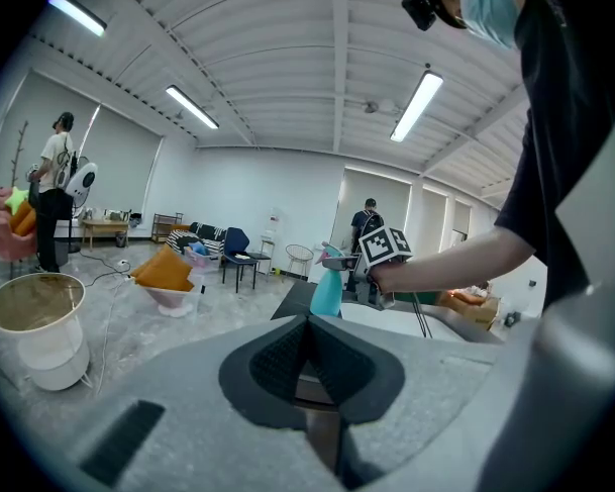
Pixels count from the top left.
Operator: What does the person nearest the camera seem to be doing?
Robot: Handling a spray bottle with a gripper
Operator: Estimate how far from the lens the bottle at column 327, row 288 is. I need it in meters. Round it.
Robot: 0.4
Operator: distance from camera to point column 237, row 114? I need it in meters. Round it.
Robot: 2.2
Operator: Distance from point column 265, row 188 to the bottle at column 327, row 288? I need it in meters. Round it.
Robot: 3.3
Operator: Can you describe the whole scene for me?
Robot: This is a wide fisheye view of a bright room with a white ceiling, long ceiling lights and covered windows. A masked person on the right reaches in near a teal spray bottle, and two other people stand further back. Chairs, cushions, a clear tub and other furniture are spread around the grey floor.
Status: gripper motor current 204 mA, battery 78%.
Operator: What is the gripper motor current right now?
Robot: The gripper motor current is 204 mA.
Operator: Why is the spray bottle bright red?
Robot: The spray bottle isn't red; it is teal with a bit of pink near the top.
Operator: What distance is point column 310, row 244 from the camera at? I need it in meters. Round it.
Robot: 3.2
